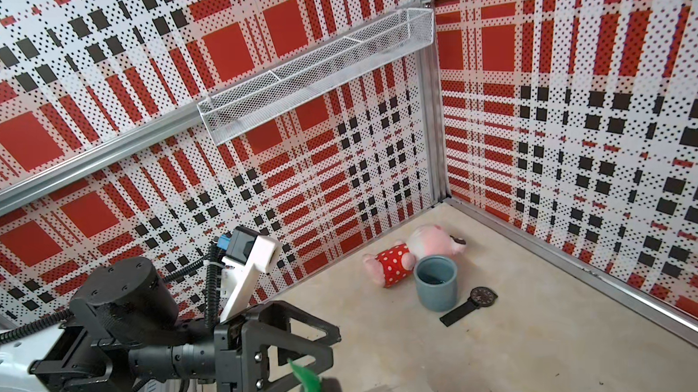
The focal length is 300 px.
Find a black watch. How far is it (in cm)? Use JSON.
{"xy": [482, 298], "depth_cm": 55.7}
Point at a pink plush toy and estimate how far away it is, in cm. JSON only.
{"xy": [390, 266], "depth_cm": 61.2}
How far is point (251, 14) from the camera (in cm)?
52.3
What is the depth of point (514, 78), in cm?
53.4
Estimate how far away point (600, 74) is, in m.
0.420
